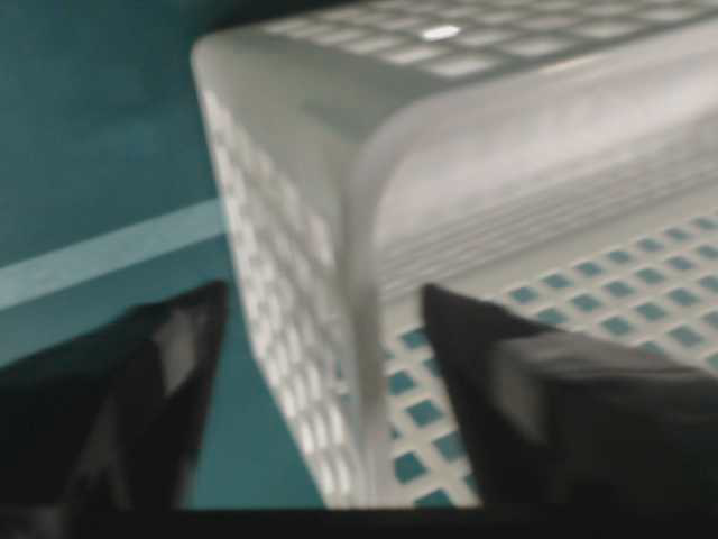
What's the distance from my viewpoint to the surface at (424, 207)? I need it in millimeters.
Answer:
251 mm
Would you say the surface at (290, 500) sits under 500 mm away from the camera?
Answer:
Yes
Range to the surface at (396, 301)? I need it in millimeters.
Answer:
259 mm
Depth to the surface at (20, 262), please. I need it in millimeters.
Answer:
212 mm
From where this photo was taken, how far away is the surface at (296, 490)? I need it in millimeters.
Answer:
326 mm
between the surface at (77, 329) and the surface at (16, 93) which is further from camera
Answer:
The surface at (77, 329)
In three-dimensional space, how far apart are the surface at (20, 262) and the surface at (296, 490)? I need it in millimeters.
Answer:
172 mm
